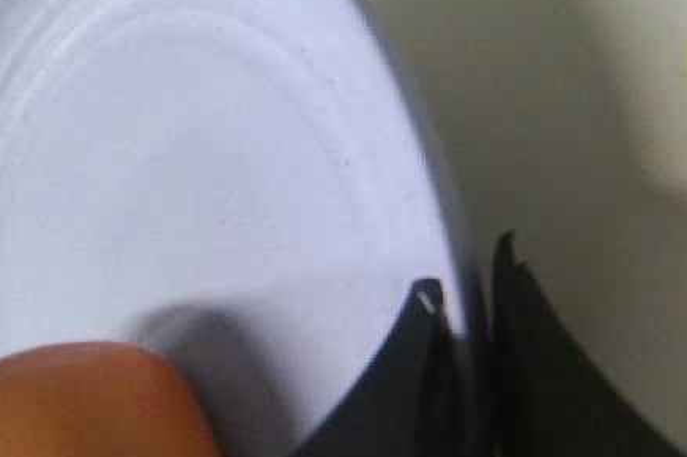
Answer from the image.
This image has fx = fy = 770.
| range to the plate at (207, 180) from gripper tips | 0.081 metres. |
